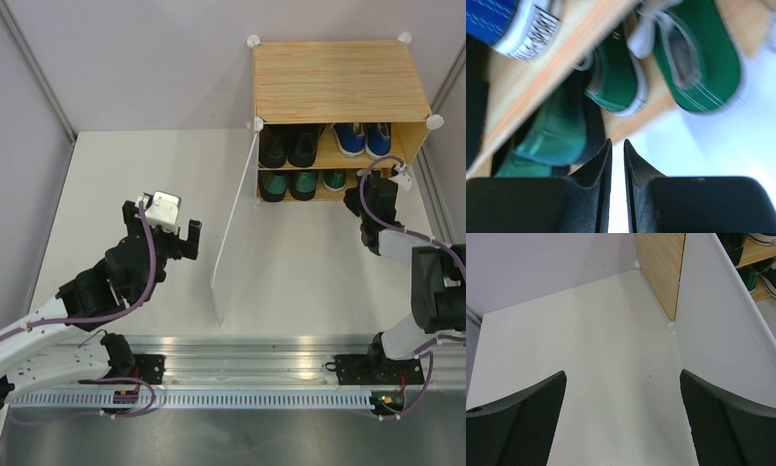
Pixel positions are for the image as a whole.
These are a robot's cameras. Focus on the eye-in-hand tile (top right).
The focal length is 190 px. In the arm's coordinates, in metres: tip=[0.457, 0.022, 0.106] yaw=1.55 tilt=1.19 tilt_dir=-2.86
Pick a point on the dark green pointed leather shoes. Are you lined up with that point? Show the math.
Dark green pointed leather shoes: at (555, 133)
Going straight down, the gripper lands at: (665, 149)
Error right in the picture: about -0.096 m
Error up in the picture: about 0.017 m
Picture right, in the arm's axes = (cos(yaw), sin(yaw)) = (cos(1.55), sin(1.55)) = (0.021, 1.000)
Picture up, in the arm's axes = (-sin(yaw), cos(yaw)) = (-1.000, 0.021)
Move = error right * picture right + error up * picture up = -0.096 * (0.021, 1.000) + 0.017 * (-1.000, 0.021) = (-0.019, -0.096) m
New position = tip + move = (0.457, 0.022) + (-0.019, -0.096) = (0.438, -0.074) m
Distance to move = sqrt((-0.019)^2 + (-0.096)^2) = 0.098 m
Lined up (within 0.02 m)? 0.098 >= 0.02, so no
